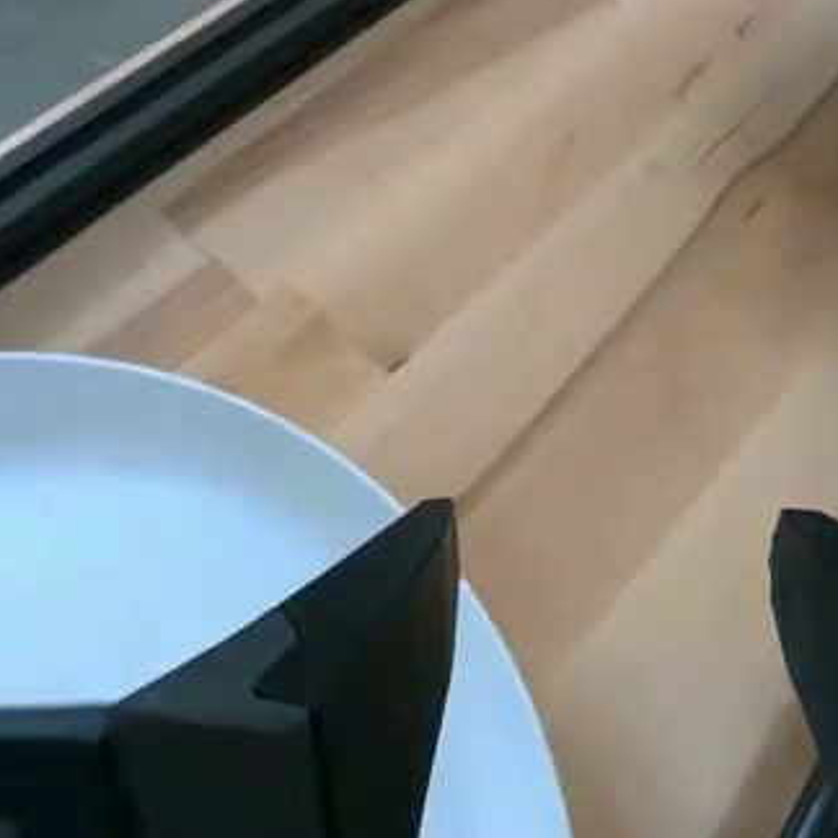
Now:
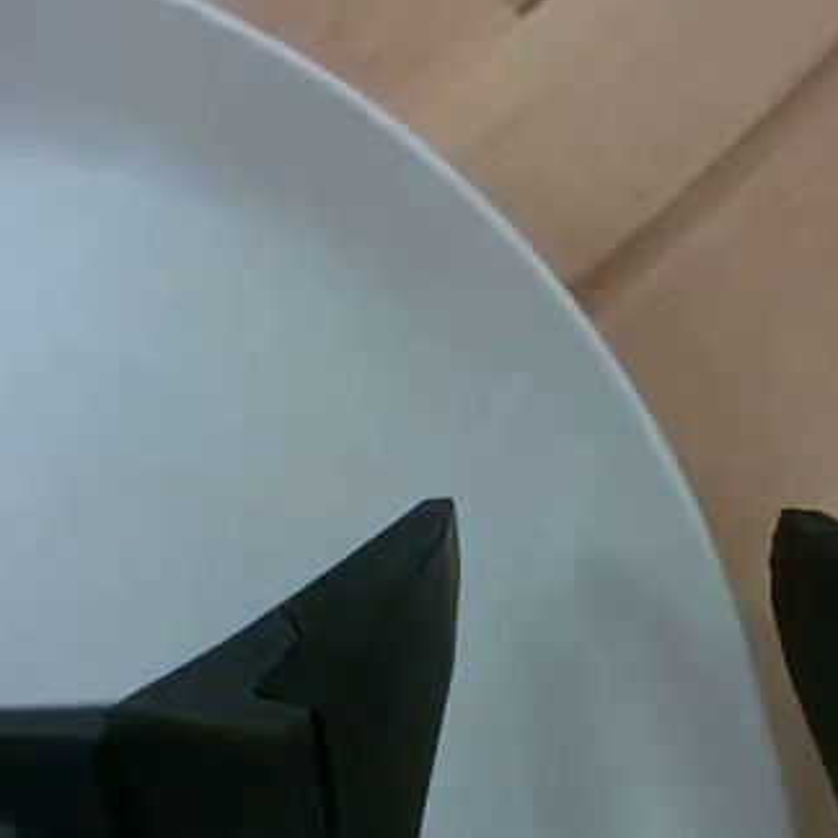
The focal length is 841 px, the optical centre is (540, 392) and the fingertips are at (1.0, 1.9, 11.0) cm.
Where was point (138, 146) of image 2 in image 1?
[139, 457]
